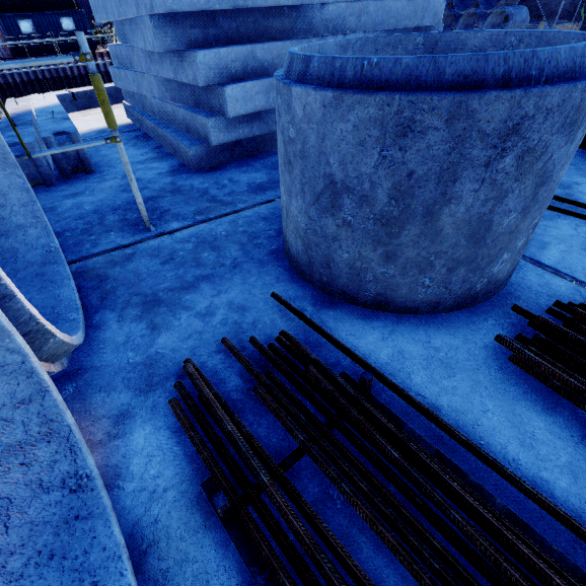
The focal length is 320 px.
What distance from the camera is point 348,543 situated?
1.14m

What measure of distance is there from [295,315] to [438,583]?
1324 millimetres

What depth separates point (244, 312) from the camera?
2.05 meters

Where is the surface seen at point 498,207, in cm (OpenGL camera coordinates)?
(97, 40, -158)

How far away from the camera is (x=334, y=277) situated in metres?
2.03

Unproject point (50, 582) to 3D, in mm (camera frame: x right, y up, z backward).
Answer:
(-716, -853, -917)

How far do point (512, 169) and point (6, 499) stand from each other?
2.22m

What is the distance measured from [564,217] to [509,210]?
5.77ft

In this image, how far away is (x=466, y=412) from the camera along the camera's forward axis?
151 cm

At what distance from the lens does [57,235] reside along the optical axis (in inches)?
114

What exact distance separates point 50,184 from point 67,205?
2.44 ft

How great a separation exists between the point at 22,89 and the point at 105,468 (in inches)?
1344

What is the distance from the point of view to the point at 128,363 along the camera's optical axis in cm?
177

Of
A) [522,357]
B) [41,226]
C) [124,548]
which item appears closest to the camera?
[124,548]

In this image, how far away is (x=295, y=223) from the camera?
6.87 feet

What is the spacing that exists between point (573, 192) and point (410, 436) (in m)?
3.24

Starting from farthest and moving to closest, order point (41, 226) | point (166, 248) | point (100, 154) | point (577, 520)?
point (100, 154) > point (166, 248) > point (41, 226) > point (577, 520)

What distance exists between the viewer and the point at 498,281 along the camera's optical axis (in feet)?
6.53

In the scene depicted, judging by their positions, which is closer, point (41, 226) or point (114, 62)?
point (41, 226)

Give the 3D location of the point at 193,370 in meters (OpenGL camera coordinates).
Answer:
(-0.48, -0.37, -1.54)

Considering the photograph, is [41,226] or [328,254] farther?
[41,226]

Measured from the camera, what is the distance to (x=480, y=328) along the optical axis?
1896 millimetres

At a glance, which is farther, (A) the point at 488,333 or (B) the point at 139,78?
(B) the point at 139,78
